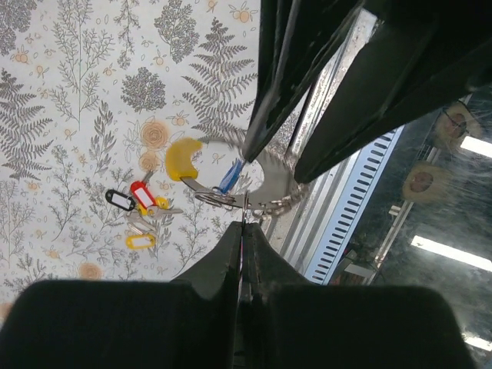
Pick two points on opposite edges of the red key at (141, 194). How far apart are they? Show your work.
Real span ≈ 3.9 cm
Opposite edges: (134, 182), (148, 205)
Apparent span = √((148 − 134)² + (205 − 182)²) = 27 px
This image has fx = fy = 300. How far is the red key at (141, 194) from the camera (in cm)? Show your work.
Distance = focal length × real span ÷ apparent span = 300 × 3.9 ÷ 27 = 43.3 cm
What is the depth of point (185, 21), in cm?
37.4
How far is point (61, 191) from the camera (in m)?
0.451
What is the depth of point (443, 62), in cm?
8.2
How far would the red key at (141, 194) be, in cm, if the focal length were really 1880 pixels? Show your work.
Distance = focal length × real span ÷ apparent span = 1880 × 3.9 ÷ 27 = 271.6 cm
